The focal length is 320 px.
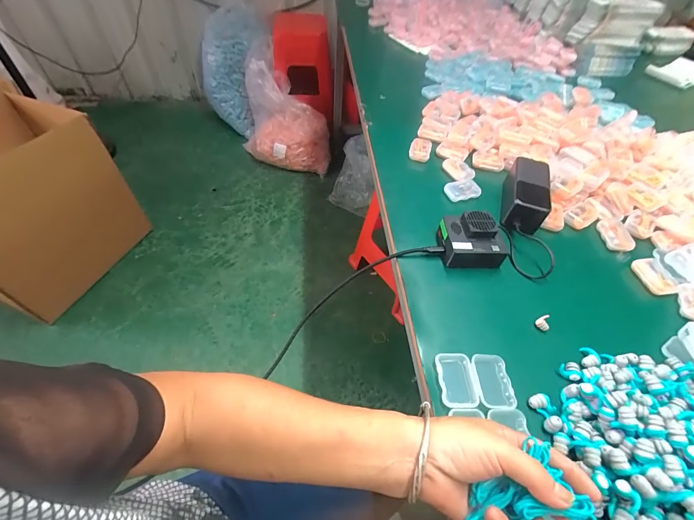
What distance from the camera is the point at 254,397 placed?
267 millimetres

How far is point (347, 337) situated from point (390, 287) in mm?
253

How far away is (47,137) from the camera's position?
119.9 centimetres

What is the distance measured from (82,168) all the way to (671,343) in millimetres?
1703

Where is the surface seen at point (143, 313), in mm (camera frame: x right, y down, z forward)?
(-754, 198, 1200)

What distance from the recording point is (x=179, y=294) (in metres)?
1.251

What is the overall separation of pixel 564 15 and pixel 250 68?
1.431 metres

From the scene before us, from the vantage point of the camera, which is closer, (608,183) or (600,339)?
(600,339)

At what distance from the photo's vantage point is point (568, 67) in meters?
0.855

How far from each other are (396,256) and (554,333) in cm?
21.2

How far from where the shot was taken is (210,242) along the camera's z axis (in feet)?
4.616

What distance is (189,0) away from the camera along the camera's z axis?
2.117 m

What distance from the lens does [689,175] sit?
533 mm

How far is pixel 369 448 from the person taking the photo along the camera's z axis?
24.3 cm

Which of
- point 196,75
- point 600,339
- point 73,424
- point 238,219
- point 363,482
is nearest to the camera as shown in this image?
point 73,424

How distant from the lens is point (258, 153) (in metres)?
1.760

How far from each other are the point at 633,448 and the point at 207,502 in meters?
0.423

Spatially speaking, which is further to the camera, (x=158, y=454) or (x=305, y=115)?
(x=305, y=115)

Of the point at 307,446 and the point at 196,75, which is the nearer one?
the point at 307,446

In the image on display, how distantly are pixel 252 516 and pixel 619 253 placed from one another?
1.996 ft

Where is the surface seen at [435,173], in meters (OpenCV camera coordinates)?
(0.156, -0.153, 0.573)

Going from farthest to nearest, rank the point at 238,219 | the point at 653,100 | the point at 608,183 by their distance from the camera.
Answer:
1. the point at 238,219
2. the point at 653,100
3. the point at 608,183

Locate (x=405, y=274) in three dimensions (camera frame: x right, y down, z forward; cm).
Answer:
(7.8, 1.9, 43.3)
